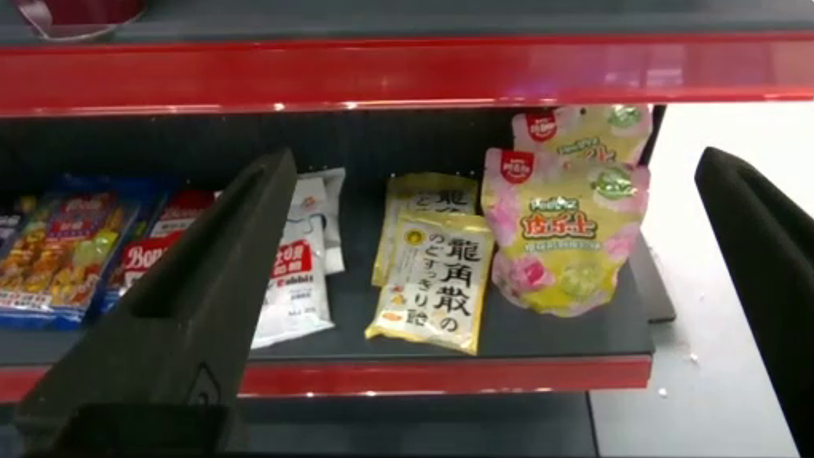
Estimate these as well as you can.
<question>Is the yellow packet narrow enough to fit in the gripper, which opens to 6cm? Answer in JSON.</question>
<answer>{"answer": false}</answer>
<question>Along the horizontal axis of the image, is the yellow packet left or right of the green-pink pouch? Answer in JSON.</question>
<answer>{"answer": "left"}</answer>
